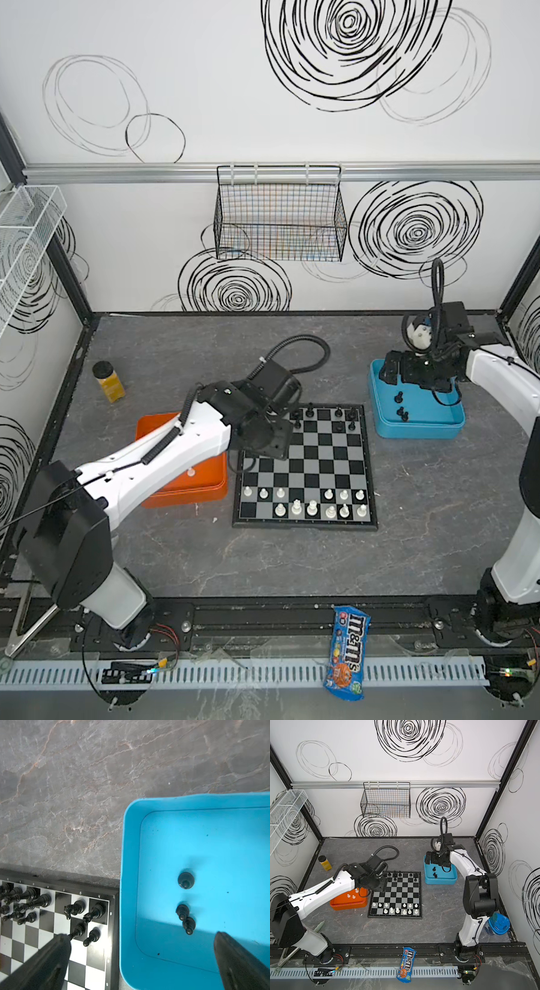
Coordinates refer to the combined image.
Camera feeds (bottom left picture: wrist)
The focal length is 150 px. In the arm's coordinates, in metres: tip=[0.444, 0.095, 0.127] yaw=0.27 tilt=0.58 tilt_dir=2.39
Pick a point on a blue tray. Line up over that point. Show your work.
Blue tray: at (129, 860)
Going straight down, the gripper lands at: (167, 896)
Gap right in the picture: about -0.036 m
Gap up in the picture: about 0.045 m
Picture right, in the arm's axes = (cos(yaw), sin(yaw)) = (cos(0.27), sin(0.27)) = (0.964, 0.267)
Picture up, in the arm's axes = (-sin(yaw), cos(yaw)) = (-0.267, 0.964)
Move = gap right * picture right + gap up * picture up = -0.036 * (0.964, 0.267) + 0.045 * (-0.267, 0.964) = (-0.047, 0.034) m
New position = tip + move = (0.444, 0.095) + (-0.047, 0.034) = (0.397, 0.129) m
Length of the move = sqrt((-0.047)^2 + 0.034^2) = 0.058 m
Lined up before the move (within 0.02 m)? 0.058 >= 0.02, so no
